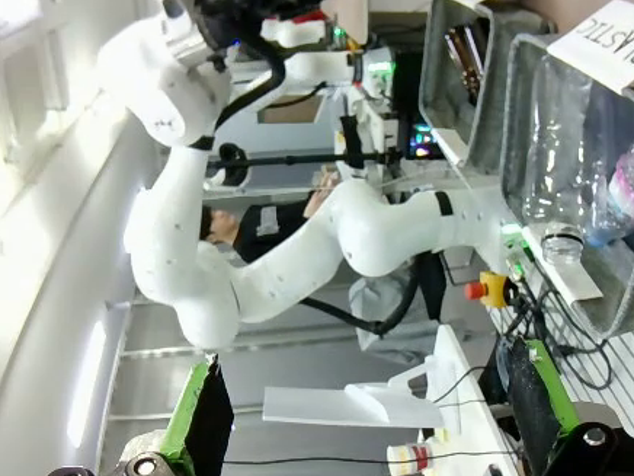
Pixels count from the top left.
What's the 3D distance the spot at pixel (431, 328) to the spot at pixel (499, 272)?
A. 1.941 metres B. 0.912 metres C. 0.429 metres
A
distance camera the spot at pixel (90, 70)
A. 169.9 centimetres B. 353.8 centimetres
B
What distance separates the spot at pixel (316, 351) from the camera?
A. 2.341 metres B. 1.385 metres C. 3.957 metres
C
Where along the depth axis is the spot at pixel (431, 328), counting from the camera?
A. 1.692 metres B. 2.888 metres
B
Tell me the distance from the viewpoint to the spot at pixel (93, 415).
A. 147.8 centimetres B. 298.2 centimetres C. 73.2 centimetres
B
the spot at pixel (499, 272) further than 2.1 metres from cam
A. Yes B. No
B
